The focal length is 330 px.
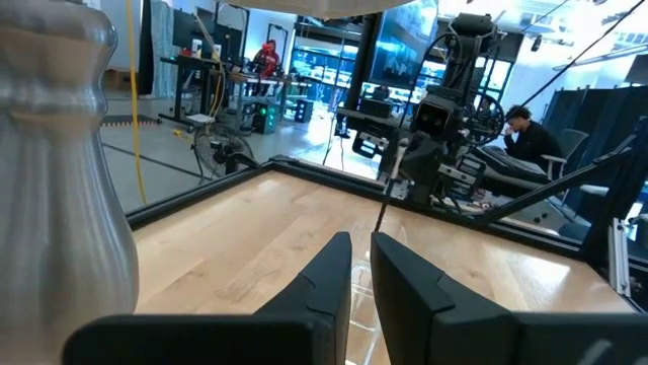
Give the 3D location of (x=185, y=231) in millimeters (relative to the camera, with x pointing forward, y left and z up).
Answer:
(476, 205, -66)

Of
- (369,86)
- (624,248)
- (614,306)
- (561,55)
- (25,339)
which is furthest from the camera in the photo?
(561,55)

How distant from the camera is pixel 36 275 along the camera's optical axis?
0.389ft

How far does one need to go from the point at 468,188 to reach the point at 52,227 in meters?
0.442

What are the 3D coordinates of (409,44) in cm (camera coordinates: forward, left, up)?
(133.1, -33.8, 57.8)

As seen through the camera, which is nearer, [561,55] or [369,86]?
[369,86]

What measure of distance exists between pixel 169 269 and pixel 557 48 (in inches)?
202.69

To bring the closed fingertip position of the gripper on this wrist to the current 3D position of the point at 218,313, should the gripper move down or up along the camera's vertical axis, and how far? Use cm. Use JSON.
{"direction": "down", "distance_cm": 11.2}

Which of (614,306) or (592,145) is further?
(592,145)

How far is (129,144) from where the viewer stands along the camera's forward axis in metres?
3.357

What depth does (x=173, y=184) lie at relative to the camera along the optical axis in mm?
2700

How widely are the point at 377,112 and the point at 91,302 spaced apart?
1.138 metres

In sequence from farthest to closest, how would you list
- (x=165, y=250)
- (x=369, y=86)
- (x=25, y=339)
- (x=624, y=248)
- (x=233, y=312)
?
(x=369, y=86) → (x=624, y=248) → (x=165, y=250) → (x=233, y=312) → (x=25, y=339)

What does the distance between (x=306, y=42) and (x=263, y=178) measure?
15.016ft

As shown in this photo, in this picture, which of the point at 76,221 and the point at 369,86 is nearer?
the point at 76,221

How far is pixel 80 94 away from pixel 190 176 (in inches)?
118.55

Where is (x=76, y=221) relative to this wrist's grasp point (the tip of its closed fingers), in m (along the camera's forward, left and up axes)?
(0.017, 0.108, 0.005)

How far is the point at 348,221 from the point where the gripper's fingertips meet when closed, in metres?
0.521

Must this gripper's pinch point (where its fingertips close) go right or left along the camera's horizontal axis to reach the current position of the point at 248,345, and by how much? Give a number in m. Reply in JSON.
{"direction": "left", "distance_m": 0.019}

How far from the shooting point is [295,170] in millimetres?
815

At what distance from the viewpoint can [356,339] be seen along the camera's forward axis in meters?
0.345

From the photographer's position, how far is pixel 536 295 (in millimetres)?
505

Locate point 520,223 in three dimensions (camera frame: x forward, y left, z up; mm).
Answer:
(773, -461, -88)

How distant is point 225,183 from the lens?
0.654 meters

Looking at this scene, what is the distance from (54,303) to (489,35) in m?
0.693

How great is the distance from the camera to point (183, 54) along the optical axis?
13.553ft

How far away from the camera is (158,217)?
0.495 meters
